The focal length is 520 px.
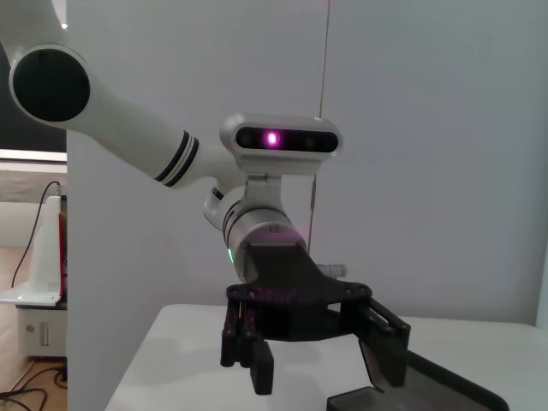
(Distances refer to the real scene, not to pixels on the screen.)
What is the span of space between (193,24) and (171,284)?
37.5 cm

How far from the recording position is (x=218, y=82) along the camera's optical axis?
28.73 inches

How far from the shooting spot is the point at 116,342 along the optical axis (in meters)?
0.80

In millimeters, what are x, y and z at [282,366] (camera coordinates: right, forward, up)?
(3, 604, -185)

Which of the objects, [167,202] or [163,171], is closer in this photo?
[163,171]

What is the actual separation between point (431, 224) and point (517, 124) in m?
0.19

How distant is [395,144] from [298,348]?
1.053 feet

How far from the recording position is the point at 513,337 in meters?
0.74

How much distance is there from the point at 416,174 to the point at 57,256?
152.4 cm

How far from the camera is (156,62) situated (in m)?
0.72

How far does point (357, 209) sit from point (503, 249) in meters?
0.23

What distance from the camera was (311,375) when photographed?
58.6cm

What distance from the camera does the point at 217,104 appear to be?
2.411ft

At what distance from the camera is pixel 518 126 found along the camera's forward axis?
29.58 inches

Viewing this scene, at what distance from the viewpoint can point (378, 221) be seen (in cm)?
77.8

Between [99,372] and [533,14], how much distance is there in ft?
2.69

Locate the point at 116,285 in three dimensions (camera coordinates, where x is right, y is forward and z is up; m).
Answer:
(-0.243, 0.778, -0.118)

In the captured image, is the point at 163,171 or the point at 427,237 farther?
the point at 427,237

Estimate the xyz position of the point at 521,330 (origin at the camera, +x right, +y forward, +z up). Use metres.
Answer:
(0.356, 0.771, -0.182)

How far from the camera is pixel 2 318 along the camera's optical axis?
2.06m
